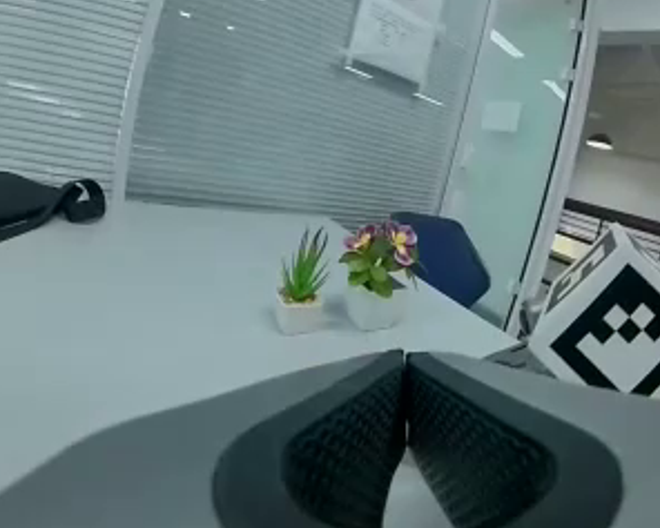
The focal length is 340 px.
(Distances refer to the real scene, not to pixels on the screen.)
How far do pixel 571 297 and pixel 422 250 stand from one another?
0.86 meters

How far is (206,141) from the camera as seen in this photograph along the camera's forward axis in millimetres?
819

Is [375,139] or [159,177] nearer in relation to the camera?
[159,177]

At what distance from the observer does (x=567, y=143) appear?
1.53 meters

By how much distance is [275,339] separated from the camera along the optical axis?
0.42m

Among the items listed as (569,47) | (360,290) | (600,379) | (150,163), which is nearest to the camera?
(600,379)

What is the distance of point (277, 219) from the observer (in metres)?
0.92

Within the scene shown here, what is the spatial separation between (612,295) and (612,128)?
5.17 m

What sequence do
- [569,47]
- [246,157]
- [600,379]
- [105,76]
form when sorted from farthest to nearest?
[569,47]
[246,157]
[105,76]
[600,379]

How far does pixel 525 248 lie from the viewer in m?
1.77

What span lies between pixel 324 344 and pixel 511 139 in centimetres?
145.9

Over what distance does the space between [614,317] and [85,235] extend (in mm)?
706

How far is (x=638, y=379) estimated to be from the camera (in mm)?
109

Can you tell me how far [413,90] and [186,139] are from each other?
725mm

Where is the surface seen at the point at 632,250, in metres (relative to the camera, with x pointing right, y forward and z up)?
(0.126, 0.108, 0.000)

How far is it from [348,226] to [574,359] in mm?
999

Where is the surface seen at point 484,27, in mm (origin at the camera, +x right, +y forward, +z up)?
(570, 981, 893)

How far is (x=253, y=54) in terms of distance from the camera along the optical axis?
2.508 feet

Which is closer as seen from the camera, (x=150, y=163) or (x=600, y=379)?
(x=600, y=379)

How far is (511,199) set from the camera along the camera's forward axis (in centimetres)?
154.2

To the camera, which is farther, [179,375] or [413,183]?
[413,183]

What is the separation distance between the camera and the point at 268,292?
1.713 feet

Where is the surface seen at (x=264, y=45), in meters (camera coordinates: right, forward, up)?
(-0.193, 0.765, 0.556)
